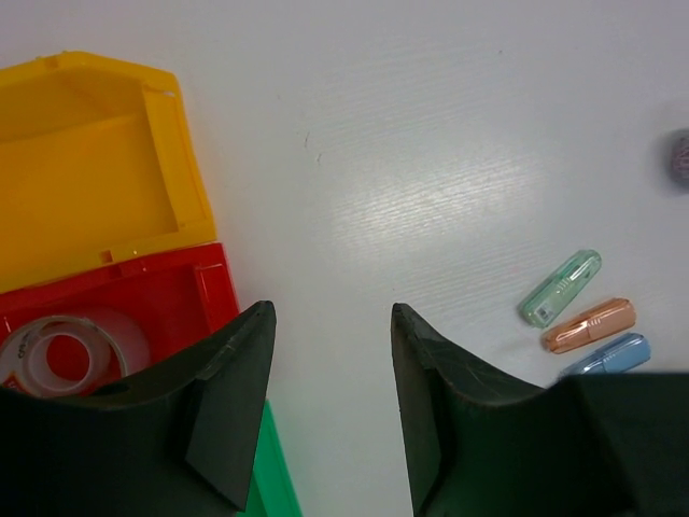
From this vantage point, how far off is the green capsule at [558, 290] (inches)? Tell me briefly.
From the viewpoint of this photo, the green capsule at [558, 290] is 14.0 inches away.

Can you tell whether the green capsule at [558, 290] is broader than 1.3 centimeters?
yep

